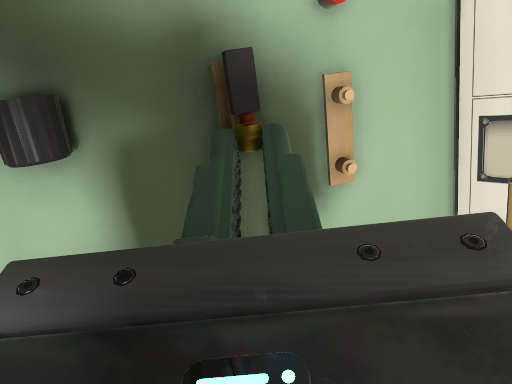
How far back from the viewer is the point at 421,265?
0.220ft

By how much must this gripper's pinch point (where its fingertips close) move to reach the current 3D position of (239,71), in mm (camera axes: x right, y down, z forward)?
(-4, -28, -17)

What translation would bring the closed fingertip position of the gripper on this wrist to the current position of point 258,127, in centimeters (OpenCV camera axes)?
(0.4, -0.7, -1.0)

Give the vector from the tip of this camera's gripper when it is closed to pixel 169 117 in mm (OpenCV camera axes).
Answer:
(-42, -17, 17)

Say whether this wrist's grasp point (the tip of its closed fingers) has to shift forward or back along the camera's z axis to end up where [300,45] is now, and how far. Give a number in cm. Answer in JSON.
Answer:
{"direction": "forward", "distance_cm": 2.4}

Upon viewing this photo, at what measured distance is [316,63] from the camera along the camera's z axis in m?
0.191

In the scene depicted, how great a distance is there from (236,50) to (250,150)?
0.041 meters

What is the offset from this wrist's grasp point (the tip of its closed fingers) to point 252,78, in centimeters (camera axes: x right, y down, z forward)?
(0.1, -2.6, -1.5)

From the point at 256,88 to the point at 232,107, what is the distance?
13 mm

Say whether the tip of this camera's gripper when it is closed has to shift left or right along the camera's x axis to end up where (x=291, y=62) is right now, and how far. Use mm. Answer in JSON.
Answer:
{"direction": "right", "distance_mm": 21}

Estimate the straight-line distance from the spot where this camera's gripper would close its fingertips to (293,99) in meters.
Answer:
0.049

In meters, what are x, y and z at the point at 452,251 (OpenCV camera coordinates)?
(0.038, 0.012, 0.069)

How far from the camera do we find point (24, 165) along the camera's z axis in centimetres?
14.6

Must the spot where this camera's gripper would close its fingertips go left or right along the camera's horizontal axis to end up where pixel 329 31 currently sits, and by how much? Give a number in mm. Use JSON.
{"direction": "right", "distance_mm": 42}

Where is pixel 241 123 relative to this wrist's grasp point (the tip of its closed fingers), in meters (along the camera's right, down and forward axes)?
(-0.004, -0.009, -0.008)

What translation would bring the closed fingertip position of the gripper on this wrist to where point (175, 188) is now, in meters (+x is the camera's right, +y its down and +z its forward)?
(-0.041, 0.020, 0.028)

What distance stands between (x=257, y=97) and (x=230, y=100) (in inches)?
0.46

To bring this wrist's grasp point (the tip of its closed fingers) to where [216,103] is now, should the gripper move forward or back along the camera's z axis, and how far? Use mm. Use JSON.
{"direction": "forward", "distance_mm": 21}

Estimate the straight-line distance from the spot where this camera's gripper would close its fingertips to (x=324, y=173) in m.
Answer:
0.066

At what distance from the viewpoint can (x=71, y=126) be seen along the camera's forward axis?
17.0 cm
